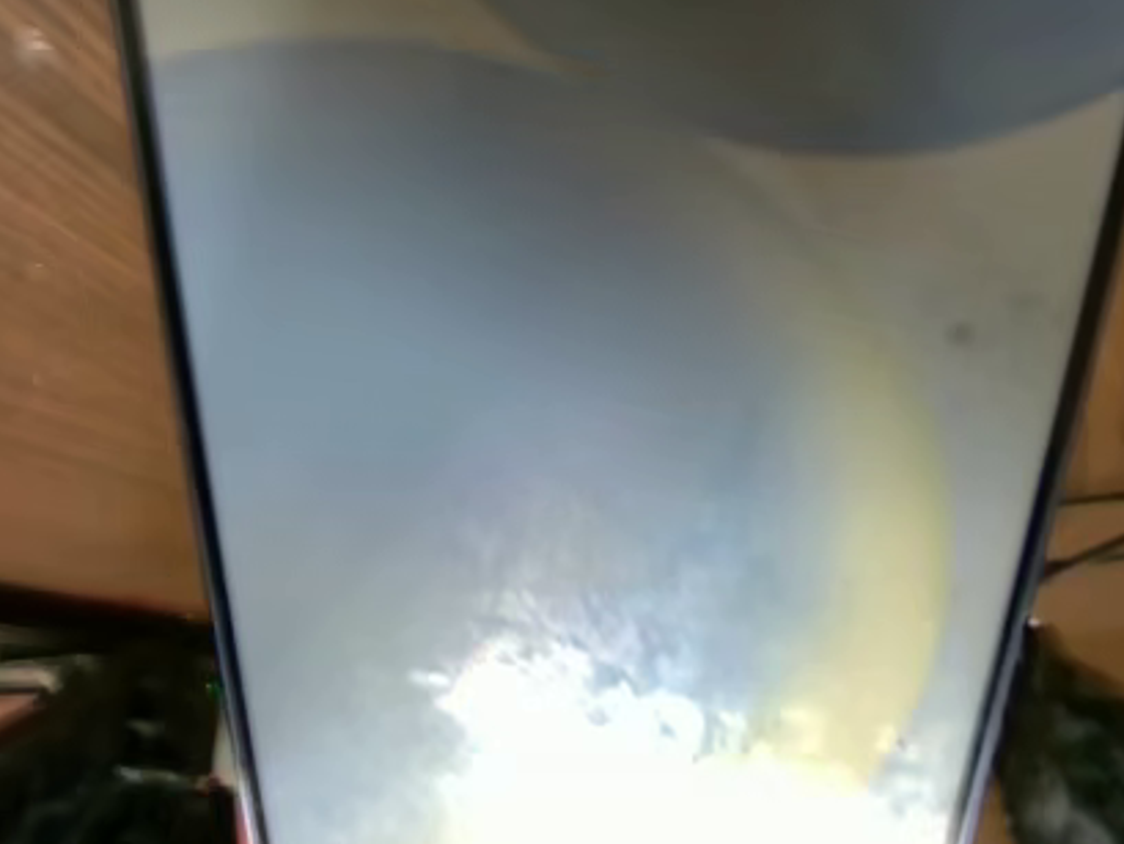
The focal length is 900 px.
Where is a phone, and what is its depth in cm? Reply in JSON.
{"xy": [638, 152], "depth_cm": 6.9}
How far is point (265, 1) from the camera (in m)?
0.064
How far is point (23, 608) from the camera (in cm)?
44.6
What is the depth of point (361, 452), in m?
0.079
